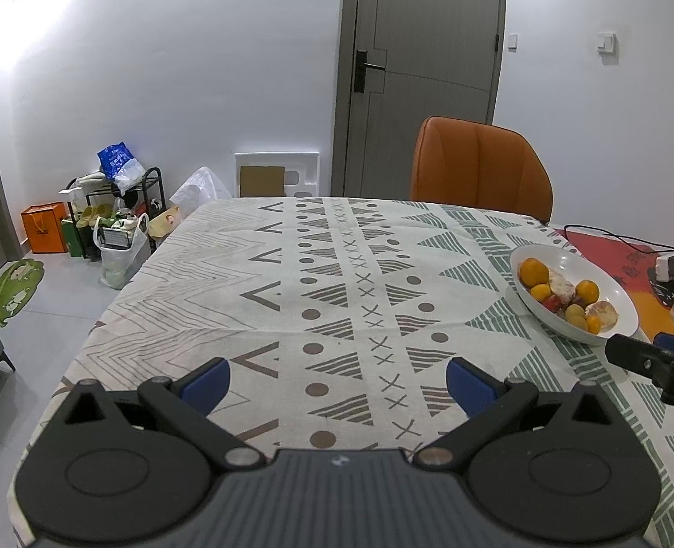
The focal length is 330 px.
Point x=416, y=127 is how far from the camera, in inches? 63.9 in.
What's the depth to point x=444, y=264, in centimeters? 41.8 cm.
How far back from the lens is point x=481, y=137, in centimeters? 82.8 cm.
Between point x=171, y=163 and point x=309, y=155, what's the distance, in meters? 0.795 m.
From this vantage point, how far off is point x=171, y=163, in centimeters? 164.1 cm.
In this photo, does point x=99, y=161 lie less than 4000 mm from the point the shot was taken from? Yep.
